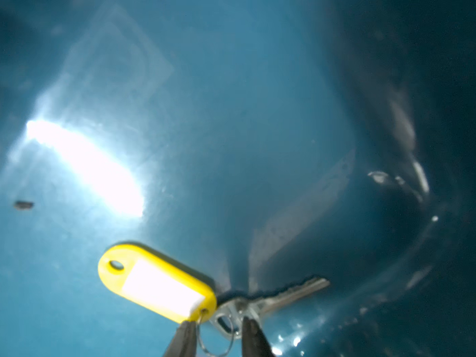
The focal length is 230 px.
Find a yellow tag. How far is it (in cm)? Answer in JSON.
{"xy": [137, 275], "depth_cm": 8.6}
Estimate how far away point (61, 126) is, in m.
0.07
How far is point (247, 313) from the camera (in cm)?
9.9
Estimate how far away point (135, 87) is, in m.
0.06
